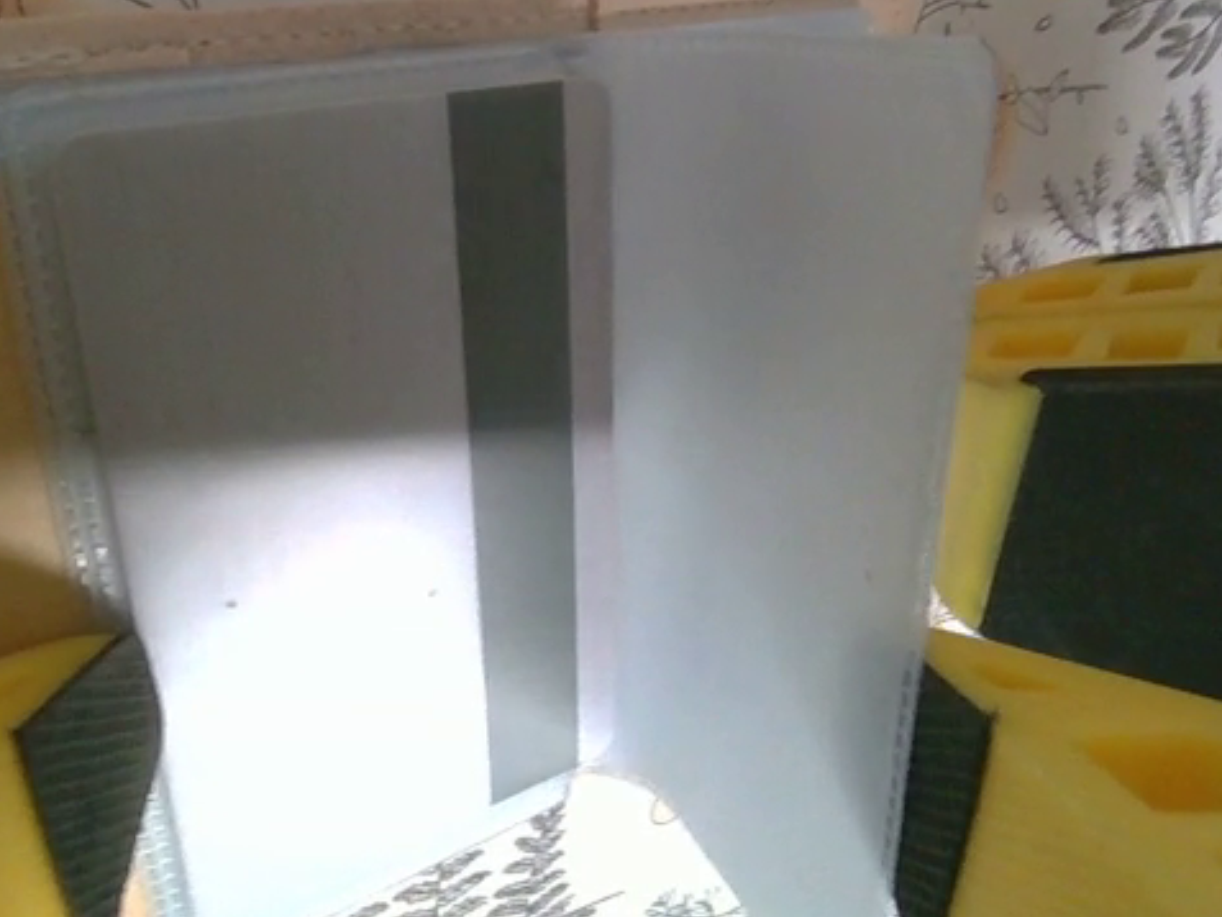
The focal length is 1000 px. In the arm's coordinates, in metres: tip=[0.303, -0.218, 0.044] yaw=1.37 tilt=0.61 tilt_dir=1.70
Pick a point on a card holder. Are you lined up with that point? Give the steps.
Card holder: at (482, 400)
Going straight down, the gripper lands at: (399, 584)
Error right in the image: about 0.012 m
Error up in the image: about 0.019 m
Image right, in the arm's axes = (cos(yaw), sin(yaw)) = (cos(1.37), sin(1.37)) = (0.199, 0.980)
Image up, in the arm's axes = (-sin(yaw), cos(yaw)) = (-0.980, 0.199)
Move = error right * image right + error up * image up = 0.012 * (0.199, 0.980) + 0.019 * (-0.980, 0.199) = (-0.016, 0.016) m
New position = tip + move = (0.303, -0.218) + (-0.016, 0.016) = (0.287, -0.202) m
Distance to move = sqrt((-0.016)^2 + 0.016^2) = 0.023 m
Lined up (within 0.02 m)? 0.023 >= 0.02, so no
